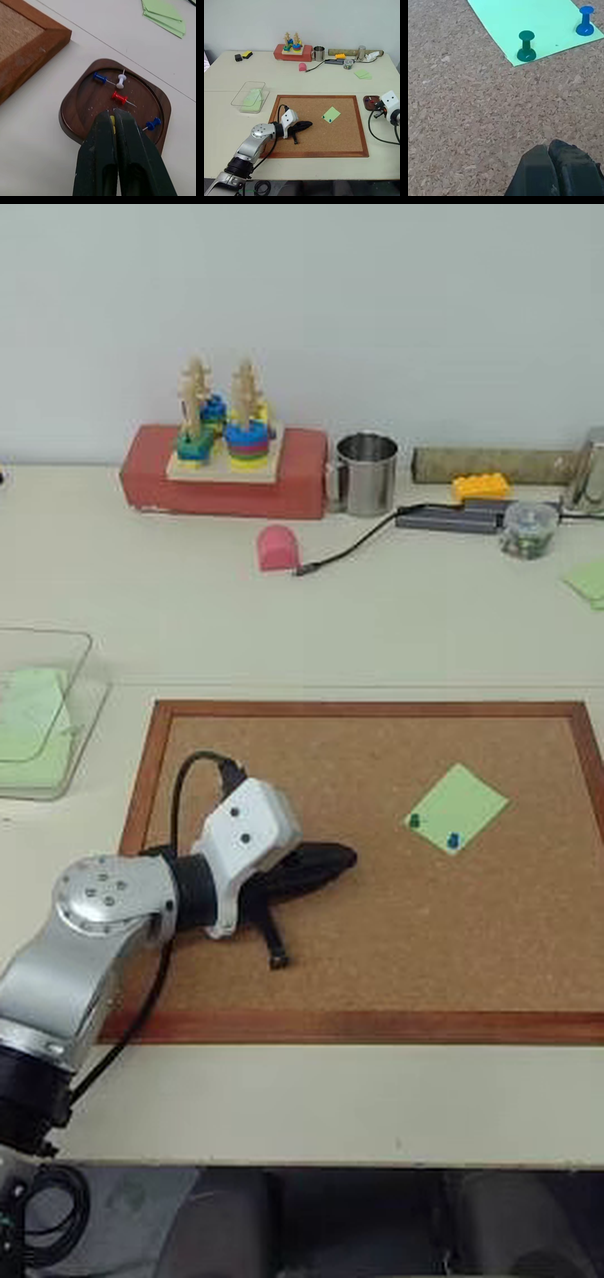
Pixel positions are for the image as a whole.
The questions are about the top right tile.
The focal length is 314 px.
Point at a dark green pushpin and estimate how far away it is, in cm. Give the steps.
Position in the image: (526, 45)
Endpoints: (526, 30), (526, 61)
Size in pixels = 61 - 30 = 31 px
Actual size: about 1.4 cm
Distance from the camera = focal length * actual size / size in pixels = 314 * 1.4 / 31 = 14.2 cm
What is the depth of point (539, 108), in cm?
12.4
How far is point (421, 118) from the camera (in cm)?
12.4
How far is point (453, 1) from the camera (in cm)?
18.2
